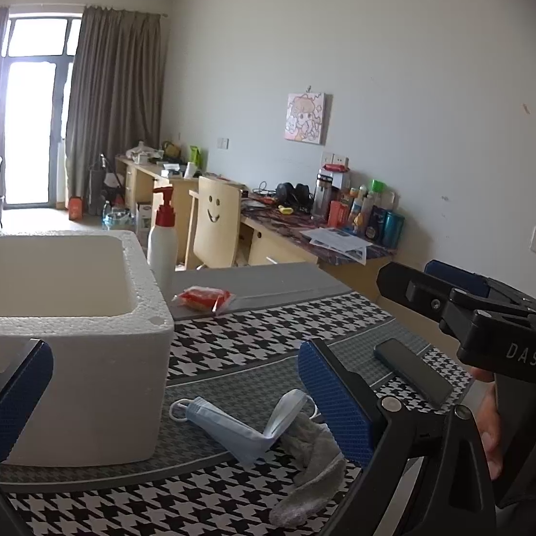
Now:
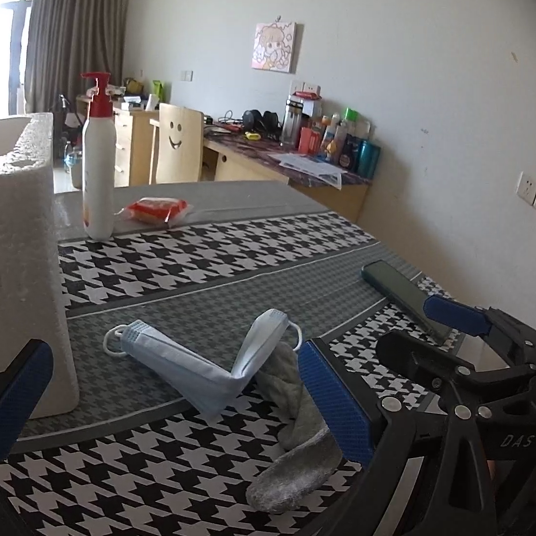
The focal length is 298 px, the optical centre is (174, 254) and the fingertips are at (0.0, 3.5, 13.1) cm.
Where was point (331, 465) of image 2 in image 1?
[329, 495]
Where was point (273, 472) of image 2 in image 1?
[288, 500]
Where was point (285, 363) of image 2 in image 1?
[302, 428]
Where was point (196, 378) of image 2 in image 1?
[240, 438]
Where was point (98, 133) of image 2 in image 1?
[163, 240]
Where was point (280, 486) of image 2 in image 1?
[293, 509]
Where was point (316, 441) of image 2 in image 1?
[318, 479]
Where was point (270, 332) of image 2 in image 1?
[293, 406]
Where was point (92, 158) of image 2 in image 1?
[158, 260]
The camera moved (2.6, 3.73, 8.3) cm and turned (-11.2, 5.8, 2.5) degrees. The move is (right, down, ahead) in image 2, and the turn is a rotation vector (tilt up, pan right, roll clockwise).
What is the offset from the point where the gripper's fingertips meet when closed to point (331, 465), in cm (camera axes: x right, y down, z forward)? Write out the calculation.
In image 1: (329, 495)
Lens distortion: too large to triangulate
Depth by eye ≈ 11.5 cm
Right of the camera ≈ 8.6 cm
Down from the camera ≈ 11.6 cm
From the fingertips = (right, down, depth) − fingertips = (8.6, 11.6, 11.5) − (0.0, 3.5, 13.1) = (8.6, 8.1, -1.6) cm
Would the fingertips close on that exact spot? no
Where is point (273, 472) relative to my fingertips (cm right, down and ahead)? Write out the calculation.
In image 1: (288, 500)
Lens distortion: too large to triangulate
Depth by eye ≈ 12.5 cm
Right of the camera ≈ 5.4 cm
Down from the camera ≈ 12.0 cm
From the fingertips = (right, down, depth) − fingertips = (5.4, 12.0, 12.5) − (0.0, 3.5, 13.1) = (5.4, 8.5, -0.6) cm
Would the fingertips close on that exact spot? no
